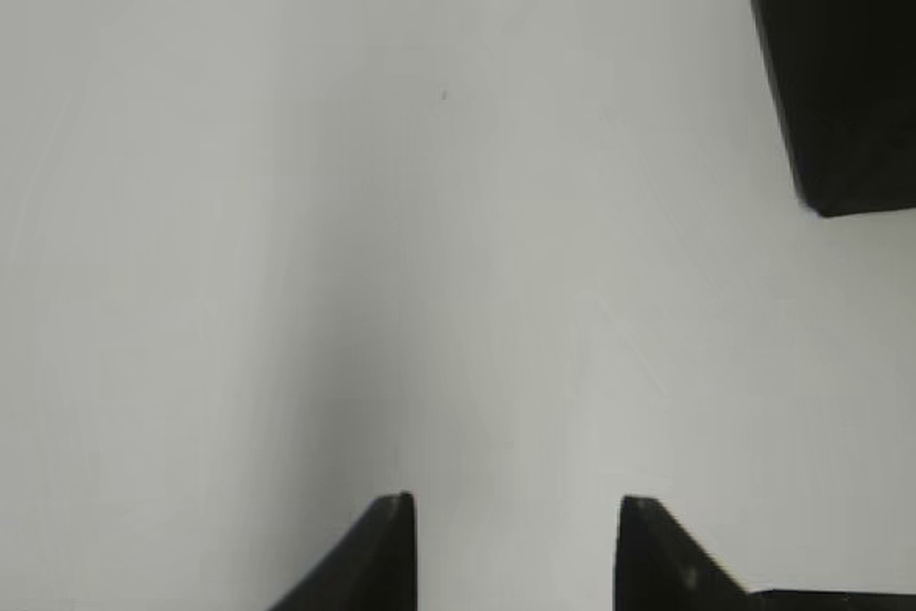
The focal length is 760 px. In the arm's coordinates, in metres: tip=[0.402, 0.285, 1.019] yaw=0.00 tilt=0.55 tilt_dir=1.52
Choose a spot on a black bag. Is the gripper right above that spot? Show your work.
Black bag: at (888, 109)
Going straight down, the gripper lands at: (491, 515)
Offset right in the image ≈ 0.162 m
Offset up in the image ≈ 0.167 m
Image right, in the arm's axes = (cos(yaw), sin(yaw)) = (cos(0.00), sin(0.00)) = (1.000, 0.000)
Image up, in the arm's axes = (-sin(yaw), cos(yaw)) = (0.000, 1.000)
Move = offset right * image right + offset up * image up = 0.162 * (1.000, 0.000) + 0.167 * (0.000, 1.000) = (0.162, 0.167) m
Goal = tip + move = (0.402, 0.285) + (0.162, 0.167) = (0.564, 0.452) m
Distance to move = sqrt(0.162^2 + 0.167^2) = 0.233 m
Lined up (within 0.02 m)? 0.233 >= 0.02, so no
